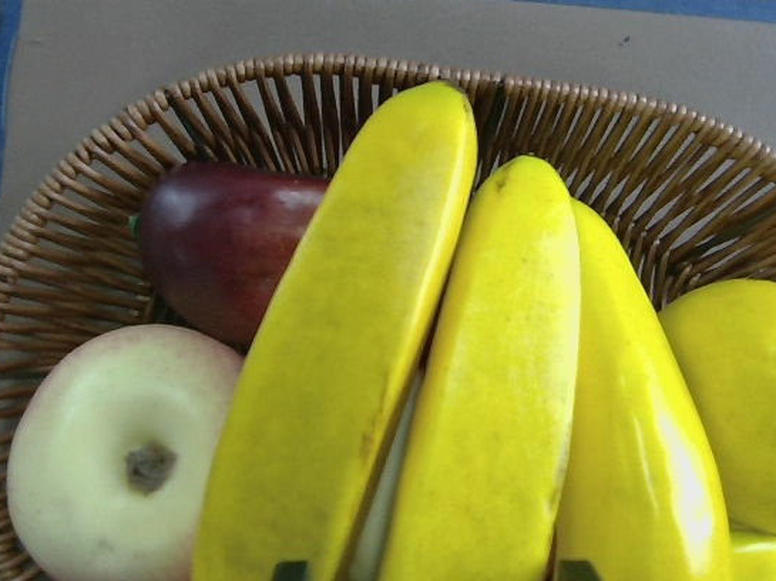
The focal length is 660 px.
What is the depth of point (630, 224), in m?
0.246
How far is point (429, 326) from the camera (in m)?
0.157
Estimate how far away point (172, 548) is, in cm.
17.3
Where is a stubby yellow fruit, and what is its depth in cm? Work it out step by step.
Pixel: (749, 398)
Edges: (742, 279), (742, 529)
Apparent span = 529 - 279 = 250 px
Real span ≈ 7.4 cm
Depth = focal length · real span / apparent span = 660 · 7.4 / 250 = 19.5 cm
